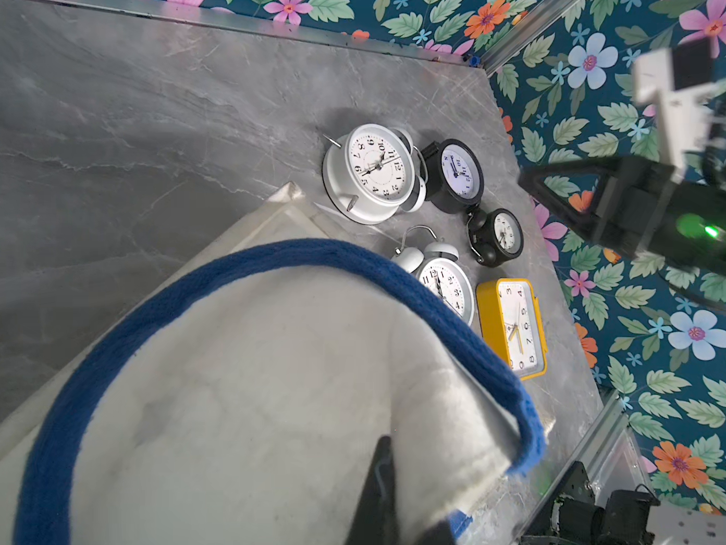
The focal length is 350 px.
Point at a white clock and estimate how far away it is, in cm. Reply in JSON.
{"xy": [372, 181], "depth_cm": 43.6}
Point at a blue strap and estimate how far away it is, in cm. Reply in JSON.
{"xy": [49, 468], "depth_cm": 10.9}
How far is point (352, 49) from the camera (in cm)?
52.8
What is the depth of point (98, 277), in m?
0.288
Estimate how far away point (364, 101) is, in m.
0.518
